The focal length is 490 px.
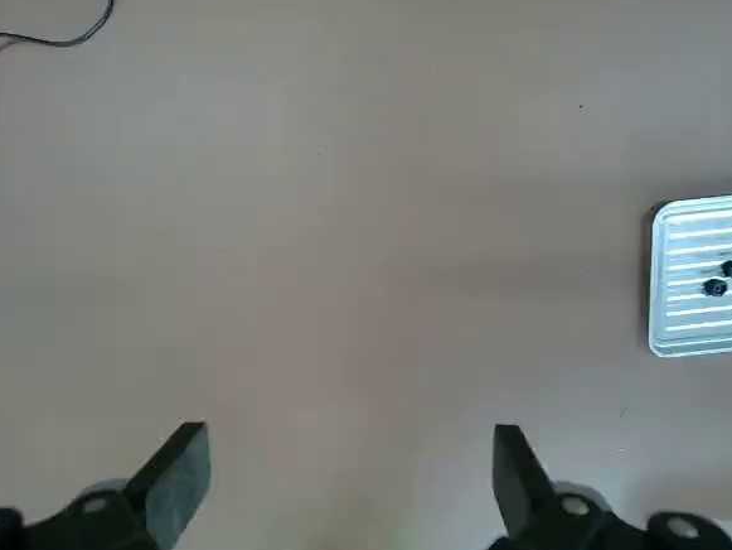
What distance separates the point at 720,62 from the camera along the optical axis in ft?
1.744

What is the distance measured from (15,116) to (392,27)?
431 mm

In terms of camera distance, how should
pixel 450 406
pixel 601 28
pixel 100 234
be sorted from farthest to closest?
pixel 450 406 → pixel 100 234 → pixel 601 28

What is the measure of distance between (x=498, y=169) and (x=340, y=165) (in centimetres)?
18.3

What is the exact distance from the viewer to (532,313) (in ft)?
1.986

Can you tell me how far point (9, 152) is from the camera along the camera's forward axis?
56.3 cm

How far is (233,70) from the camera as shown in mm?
539

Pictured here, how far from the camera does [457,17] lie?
1.717 feet

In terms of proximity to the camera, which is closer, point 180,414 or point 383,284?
point 383,284

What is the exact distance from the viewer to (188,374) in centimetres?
62.9

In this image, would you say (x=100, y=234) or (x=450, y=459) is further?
(x=450, y=459)

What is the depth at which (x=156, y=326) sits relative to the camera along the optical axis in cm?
61.3

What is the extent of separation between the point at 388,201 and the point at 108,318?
1.227ft

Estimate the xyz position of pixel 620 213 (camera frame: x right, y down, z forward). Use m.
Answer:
(0.305, -0.073, 0.574)

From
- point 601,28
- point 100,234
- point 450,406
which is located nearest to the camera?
point 601,28

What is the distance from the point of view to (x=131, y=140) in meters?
0.559

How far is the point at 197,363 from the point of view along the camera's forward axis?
2.051ft

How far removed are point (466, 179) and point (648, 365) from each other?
0.343 m

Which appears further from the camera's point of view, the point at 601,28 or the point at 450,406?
the point at 450,406

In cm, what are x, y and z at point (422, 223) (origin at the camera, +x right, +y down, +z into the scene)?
(6.7, -6.1, 57.9)

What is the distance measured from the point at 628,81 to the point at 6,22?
0.681m

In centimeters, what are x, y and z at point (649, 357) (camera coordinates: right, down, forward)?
(36.7, 10.7, 61.9)

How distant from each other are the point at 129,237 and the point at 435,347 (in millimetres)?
394
